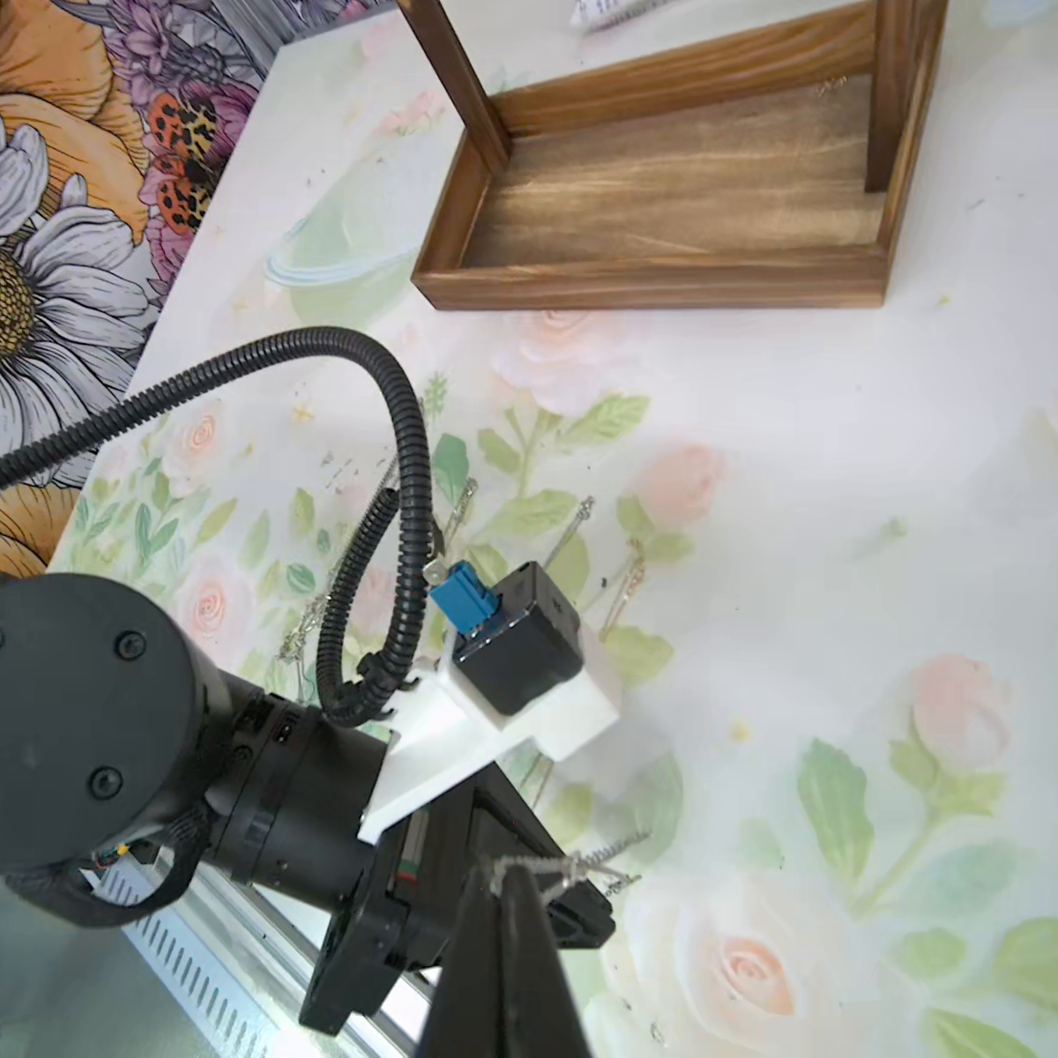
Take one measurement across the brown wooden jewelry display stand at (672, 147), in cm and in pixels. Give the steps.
Actual size ≈ 16.1 cm
Endpoints: (672, 50), (672, 306)
Size in pixels = 306 − 50 = 256 px
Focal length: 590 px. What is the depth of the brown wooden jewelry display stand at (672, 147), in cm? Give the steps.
Distance = focal length × actual size ÷ size in pixels = 590 × 16.1 ÷ 256 = 37.1 cm
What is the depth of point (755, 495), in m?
0.316
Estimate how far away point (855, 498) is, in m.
0.294
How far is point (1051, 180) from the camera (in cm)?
29.1
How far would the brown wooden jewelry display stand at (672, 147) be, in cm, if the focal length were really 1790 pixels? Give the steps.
Distance = focal length × actual size ÷ size in pixels = 1790 × 16.1 ÷ 256 = 112.6 cm
